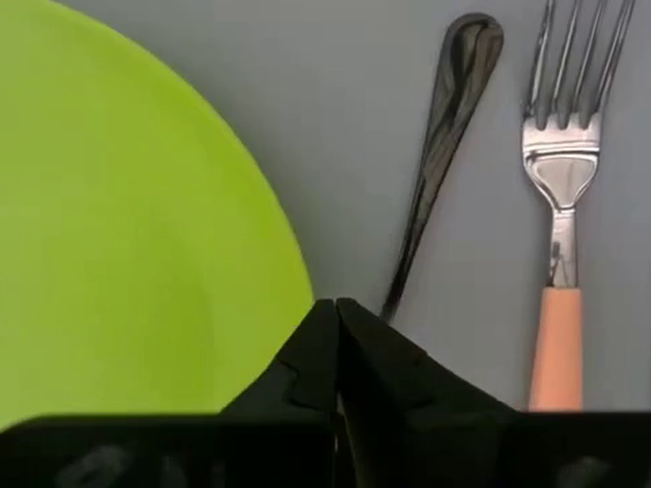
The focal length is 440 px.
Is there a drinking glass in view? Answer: No, there isn't.
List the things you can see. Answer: Green round plate-like item, metal utensil handle, fork, black gripper, grey surface
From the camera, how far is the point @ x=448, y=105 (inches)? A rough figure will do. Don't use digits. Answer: Six inches.
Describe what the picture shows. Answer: A black gripper is over a grey surface holding a bright green round item, a metal utensil with a patterned handle, and a fork with an orange-pink handle.
